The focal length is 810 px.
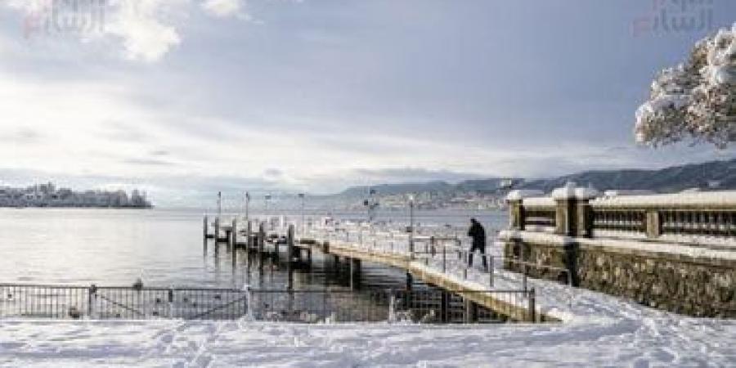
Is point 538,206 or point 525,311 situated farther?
point 538,206

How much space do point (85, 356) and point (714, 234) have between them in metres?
13.0

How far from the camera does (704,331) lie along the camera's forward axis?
49.3ft

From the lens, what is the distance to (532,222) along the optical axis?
2869 centimetres

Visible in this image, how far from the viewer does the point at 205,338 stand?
13602mm

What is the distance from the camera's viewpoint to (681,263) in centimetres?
1867

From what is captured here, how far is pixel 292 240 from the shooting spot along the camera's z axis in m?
58.3

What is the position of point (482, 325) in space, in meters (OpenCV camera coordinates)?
(2.20, 2.71, 15.45)

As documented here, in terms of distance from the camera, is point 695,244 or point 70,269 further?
point 70,269

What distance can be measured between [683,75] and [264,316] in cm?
1675

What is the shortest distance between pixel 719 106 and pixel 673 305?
21.2 ft

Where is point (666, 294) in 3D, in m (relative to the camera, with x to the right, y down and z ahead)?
(7.12, 2.64, 19.27)

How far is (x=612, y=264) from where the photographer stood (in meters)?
22.2

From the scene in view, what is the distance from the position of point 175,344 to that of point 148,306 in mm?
23884

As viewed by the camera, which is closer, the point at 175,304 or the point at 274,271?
the point at 175,304

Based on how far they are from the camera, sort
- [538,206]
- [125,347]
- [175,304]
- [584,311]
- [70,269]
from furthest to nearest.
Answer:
[70,269], [175,304], [538,206], [584,311], [125,347]

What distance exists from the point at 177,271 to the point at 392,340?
49410 millimetres

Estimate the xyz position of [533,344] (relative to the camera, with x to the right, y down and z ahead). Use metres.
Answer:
(2.75, 2.67, 13.45)

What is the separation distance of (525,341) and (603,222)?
34.7 ft

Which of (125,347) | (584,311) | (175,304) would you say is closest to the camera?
(125,347)

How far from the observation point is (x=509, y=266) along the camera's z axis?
2941 centimetres

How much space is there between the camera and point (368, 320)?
33.7m

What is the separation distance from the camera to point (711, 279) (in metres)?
17.5
